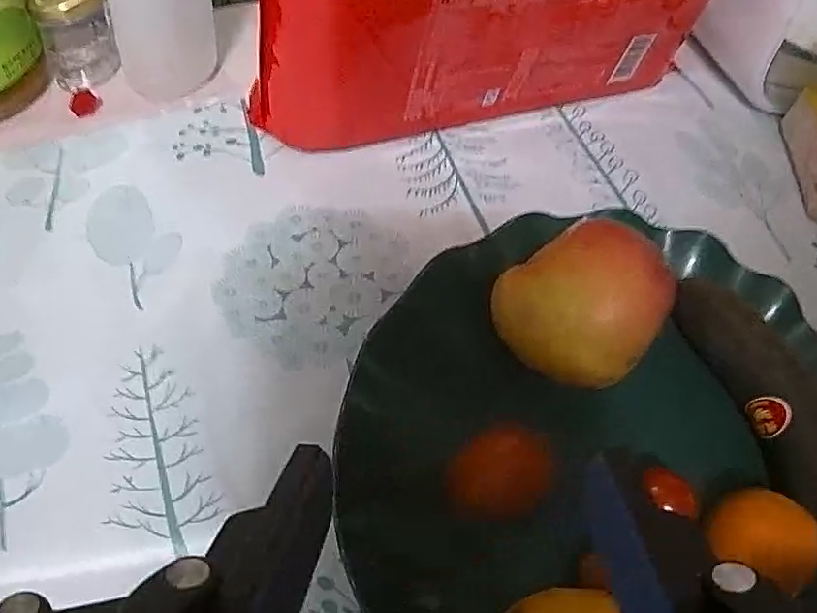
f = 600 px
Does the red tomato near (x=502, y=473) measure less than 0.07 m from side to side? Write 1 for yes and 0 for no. 1
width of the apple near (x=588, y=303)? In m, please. 0.064 m.
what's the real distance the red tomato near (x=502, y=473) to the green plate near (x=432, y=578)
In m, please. 0.044 m.
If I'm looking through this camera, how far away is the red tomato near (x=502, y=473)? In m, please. 0.202 m.
